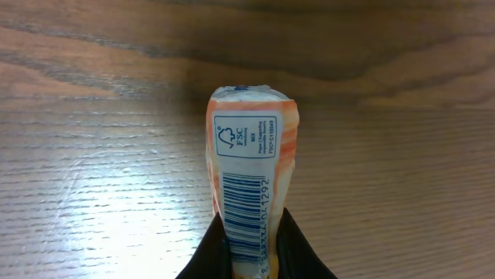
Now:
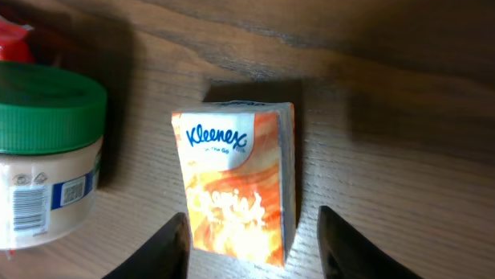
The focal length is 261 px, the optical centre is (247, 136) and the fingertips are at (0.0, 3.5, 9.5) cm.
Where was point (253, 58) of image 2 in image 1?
[113, 71]
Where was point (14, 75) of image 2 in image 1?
out of view
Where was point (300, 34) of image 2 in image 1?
[156, 45]
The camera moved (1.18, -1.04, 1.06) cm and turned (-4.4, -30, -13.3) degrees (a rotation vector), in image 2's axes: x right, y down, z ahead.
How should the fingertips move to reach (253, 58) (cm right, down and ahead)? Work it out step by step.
Same point in image 1: (113, 71)
Lens distortion: small
With the camera's turn undone = (113, 71) rotated by (4.4, 30, 13.3) degrees = (276, 45)
Shift in x = 276 - 253 = 23 px
Pixels from centre = 276 - 247 = 29 px
Depth = (focal length * move right - pixels from centre * move ahead) / shift = (261 * 1.18 - 29 * 1.06) / 23 = (307.98 - 30.74) / 23 = 277.24 / 23 = 12.1 cm
Right of the camera = (x - centre x) * depth / focal length = (253 - 247) * 12.1 / 261 = 0.3 cm
Down from the camera = (y - centre y) * depth / focal length = (58 - 136) * 12.1 / 261 = -3.6 cm
From the fingertips = (right, down, depth) - fingertips = (0.3, -3.6, 12.1) - (0.0, 3.5, 9.5) = (0.3, -7.1, 2.6) cm
Would the fingertips close on that exact spot? no
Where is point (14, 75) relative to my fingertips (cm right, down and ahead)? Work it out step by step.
Same point in image 1: out of view, so can't triangulate
Estimated depth ~ 12.9 cm
Right of the camera = (x - centre x) * depth / focal length = (14 - 247) * 12.9 / 261 = -11.5 cm
Down from the camera = (y - centre y) * depth / focal length = (75 - 136) * 12.9 / 261 = -3.0 cm
From the fingertips = (right, down, depth) - fingertips = (-11.5, -3.0, 12.9) - (0.0, 3.5, 9.5) = (-11.5, -6.5, 3.4) cm
Would the fingertips close on that exact spot? no
